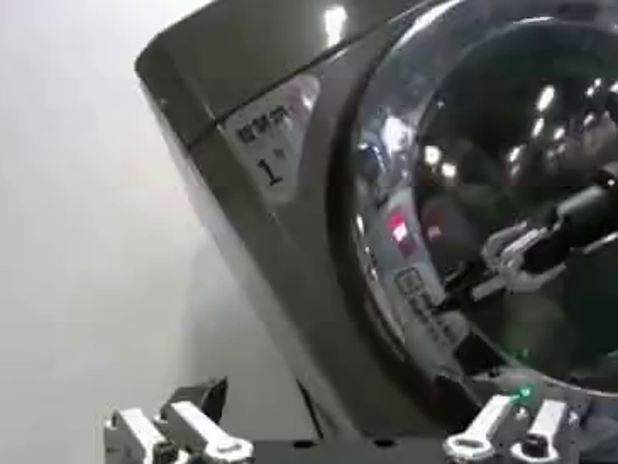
which of the point at (410, 112) and the point at (532, 287) does the camera see from farther away
A: the point at (532, 287) B: the point at (410, 112)
-> B
What's the distance to the point at (444, 237) from the camera position?
A: 1981 mm B: 634 mm C: 1121 mm
-> B
Depth of the point at (547, 293) from the viewer?
A: 635 mm B: 1173 mm
-> A
